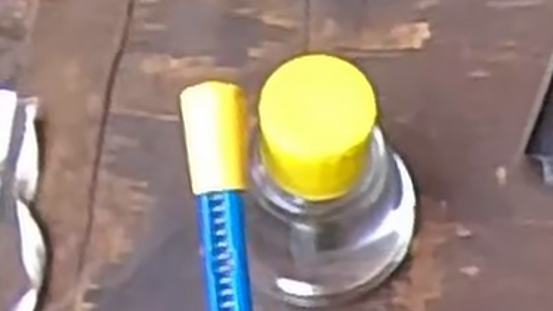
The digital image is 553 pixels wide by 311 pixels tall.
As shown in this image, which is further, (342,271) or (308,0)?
(308,0)

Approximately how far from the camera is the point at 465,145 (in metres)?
0.498

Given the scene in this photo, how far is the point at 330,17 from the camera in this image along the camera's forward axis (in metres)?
0.525

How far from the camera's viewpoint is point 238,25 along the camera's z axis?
523mm

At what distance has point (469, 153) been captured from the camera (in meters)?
0.497

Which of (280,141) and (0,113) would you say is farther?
(0,113)

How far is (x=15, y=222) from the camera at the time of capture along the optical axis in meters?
0.477

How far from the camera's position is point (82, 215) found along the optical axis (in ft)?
1.582

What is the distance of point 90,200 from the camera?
1.594ft

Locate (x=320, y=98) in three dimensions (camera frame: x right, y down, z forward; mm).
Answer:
(14, -19, 387)

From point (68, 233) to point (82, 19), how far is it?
98 mm

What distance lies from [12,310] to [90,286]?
32 mm

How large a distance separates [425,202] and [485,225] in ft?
0.089

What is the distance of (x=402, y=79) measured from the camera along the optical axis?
51.5 cm

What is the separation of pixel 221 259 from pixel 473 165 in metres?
0.155

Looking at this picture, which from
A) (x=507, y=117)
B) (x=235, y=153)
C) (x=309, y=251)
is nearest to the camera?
(x=235, y=153)

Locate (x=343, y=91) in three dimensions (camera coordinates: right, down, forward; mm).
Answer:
(22, -21, 387)

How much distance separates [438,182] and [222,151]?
143mm

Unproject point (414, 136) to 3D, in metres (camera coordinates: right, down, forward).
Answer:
(0.060, -0.008, 0.503)

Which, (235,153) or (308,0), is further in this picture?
(308,0)

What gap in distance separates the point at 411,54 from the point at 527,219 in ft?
0.302

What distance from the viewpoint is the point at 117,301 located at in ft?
1.541

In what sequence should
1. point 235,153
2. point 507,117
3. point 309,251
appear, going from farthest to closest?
point 507,117
point 309,251
point 235,153
